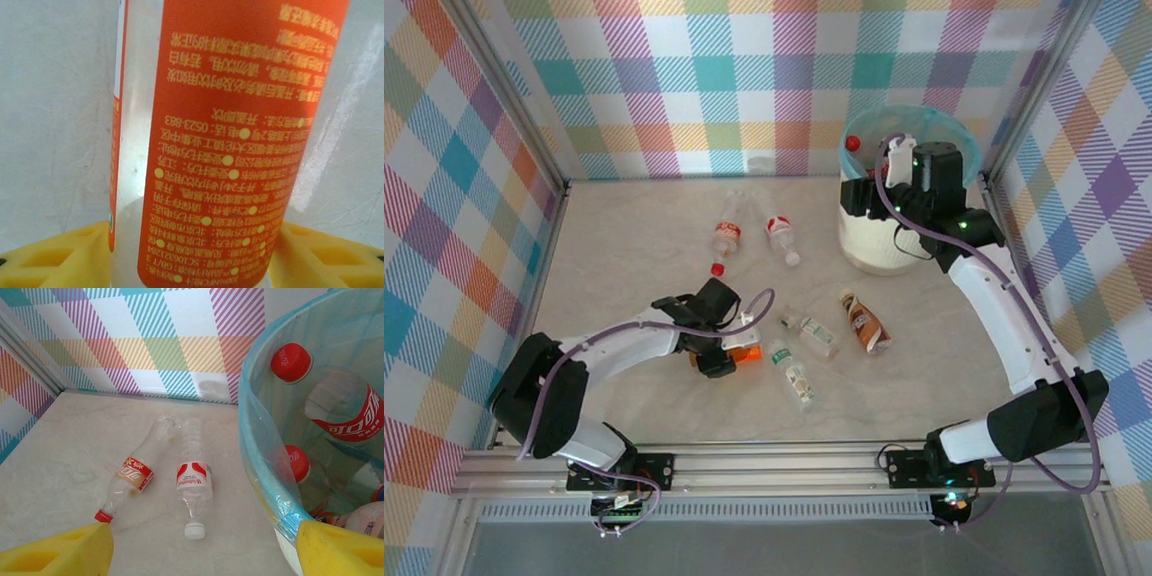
Input: Could you estimate how far the bin at <259, 459> is from the fingertips of the gripper, in centimeters? Number only.
Output: 6.8
